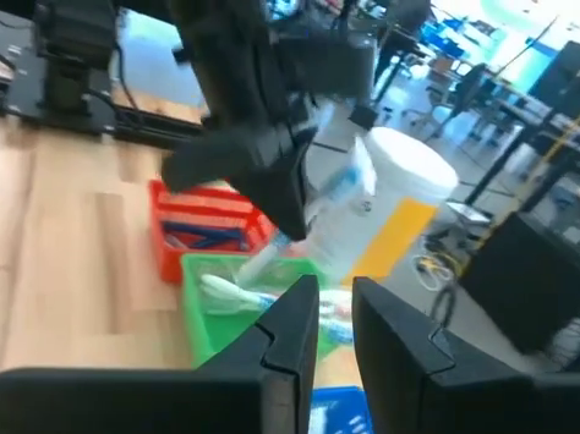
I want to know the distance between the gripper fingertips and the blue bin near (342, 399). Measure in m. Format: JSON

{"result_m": 0.27}

